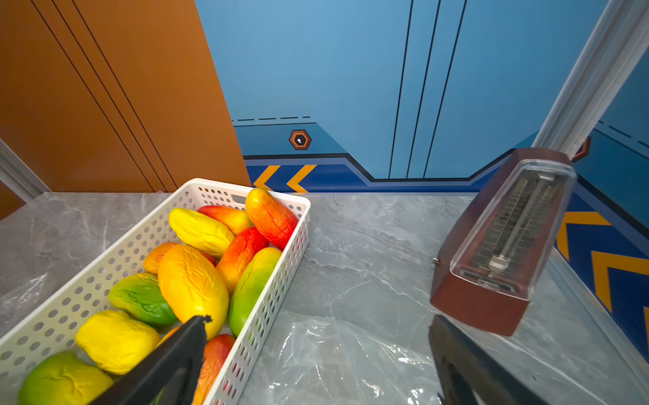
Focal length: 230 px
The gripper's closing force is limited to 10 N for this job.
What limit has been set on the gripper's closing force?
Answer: The closing force is limited to 10 N.
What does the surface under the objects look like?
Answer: Grey with a marbled look
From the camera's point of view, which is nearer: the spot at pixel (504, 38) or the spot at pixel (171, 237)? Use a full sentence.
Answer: Of the spot at pixel (504, 38) and the spot at pixel (171, 237), the lower depth value goes to the spot at pixel (504, 38).
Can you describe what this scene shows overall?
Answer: A white plastic basket filled with yellow, green and red mango-like fruits sits on the left, and a reddish-brown metronome with a clear front stands on the right. Behind them are blue and orange panels with chevron markings, and two dark gripper fingers show at the bottom edge.
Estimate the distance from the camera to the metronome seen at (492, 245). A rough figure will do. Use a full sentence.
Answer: The metronome seen at (492, 245) lies at roughly 24 centimetres from the camera.
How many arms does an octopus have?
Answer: Eight arms
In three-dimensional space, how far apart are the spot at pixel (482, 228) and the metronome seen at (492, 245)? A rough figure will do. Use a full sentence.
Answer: A string stretched from the spot at pixel (482, 228) to the metronome seen at (492, 245) would measure 2 centimetres.
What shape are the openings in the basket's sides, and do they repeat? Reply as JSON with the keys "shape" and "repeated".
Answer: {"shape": "round", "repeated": true}
